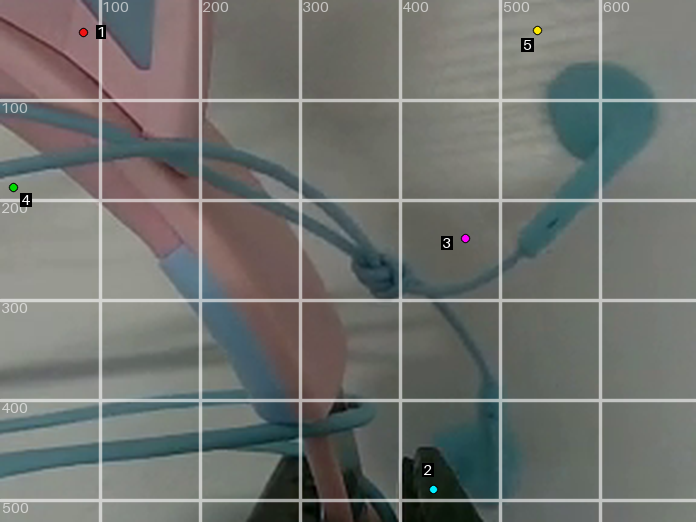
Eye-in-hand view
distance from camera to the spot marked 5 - 155mm
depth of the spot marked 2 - 118mm
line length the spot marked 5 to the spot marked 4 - 108mm
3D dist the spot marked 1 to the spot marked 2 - 67mm
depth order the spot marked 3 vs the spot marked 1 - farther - The spot marked 3
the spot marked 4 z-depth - 194mm
